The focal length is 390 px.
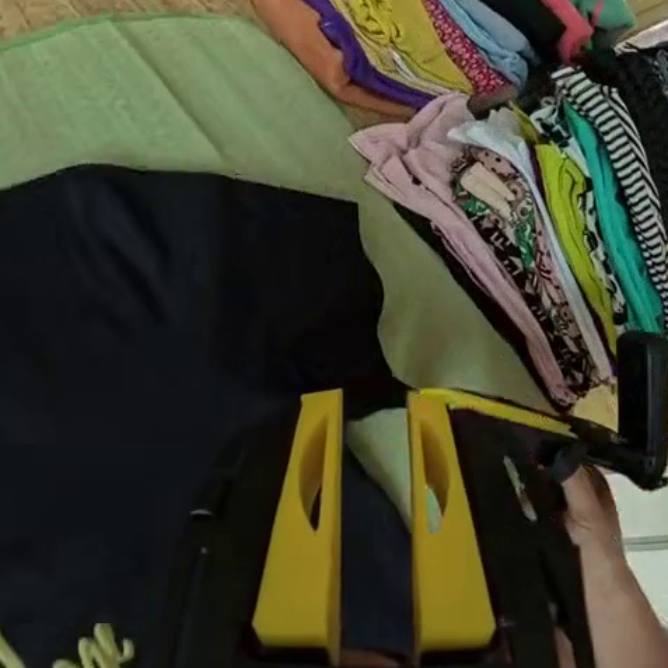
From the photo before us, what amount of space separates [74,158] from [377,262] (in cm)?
27.8

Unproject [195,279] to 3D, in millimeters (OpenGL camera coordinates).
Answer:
(-93, 39, -262)

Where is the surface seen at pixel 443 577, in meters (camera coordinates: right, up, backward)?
(0.020, -0.045, -0.062)

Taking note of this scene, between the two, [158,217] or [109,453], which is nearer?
[109,453]

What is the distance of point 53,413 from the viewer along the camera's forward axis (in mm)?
187

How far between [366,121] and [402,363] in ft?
1.06

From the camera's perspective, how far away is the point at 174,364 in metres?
0.24

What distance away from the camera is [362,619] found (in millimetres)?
234

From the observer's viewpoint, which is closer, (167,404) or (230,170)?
(167,404)

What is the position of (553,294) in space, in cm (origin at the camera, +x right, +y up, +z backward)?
(26.5, 5.7, -43.8)

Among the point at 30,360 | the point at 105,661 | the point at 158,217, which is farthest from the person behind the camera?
the point at 158,217

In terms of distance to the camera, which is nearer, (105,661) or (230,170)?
(105,661)

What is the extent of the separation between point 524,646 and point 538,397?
1.692 feet

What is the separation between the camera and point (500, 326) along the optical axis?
485mm

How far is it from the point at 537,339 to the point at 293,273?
1.103ft

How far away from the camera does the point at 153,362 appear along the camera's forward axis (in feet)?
0.76

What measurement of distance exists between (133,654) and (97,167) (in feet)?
1.01

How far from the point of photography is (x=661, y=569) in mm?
1210

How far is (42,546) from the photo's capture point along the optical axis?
0.15 m

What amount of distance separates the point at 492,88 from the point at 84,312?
76.4 centimetres

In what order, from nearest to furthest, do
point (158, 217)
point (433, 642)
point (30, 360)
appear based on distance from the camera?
point (433, 642) → point (30, 360) → point (158, 217)

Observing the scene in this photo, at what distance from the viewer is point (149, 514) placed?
194 millimetres

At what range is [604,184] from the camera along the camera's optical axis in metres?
0.36
